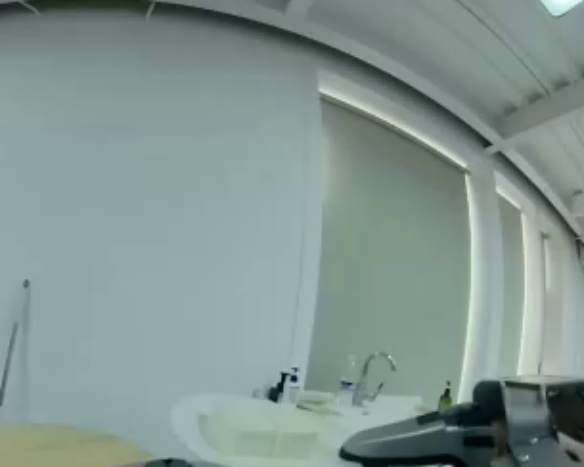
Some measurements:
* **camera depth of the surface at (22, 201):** 0.8 m
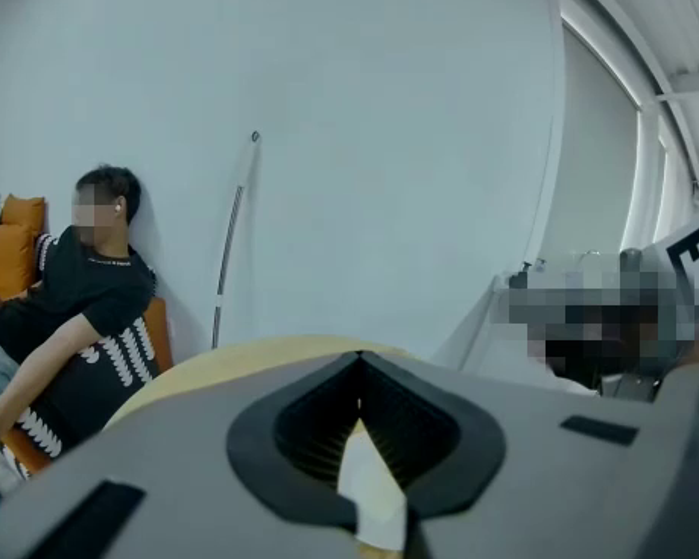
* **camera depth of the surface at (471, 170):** 0.7 m
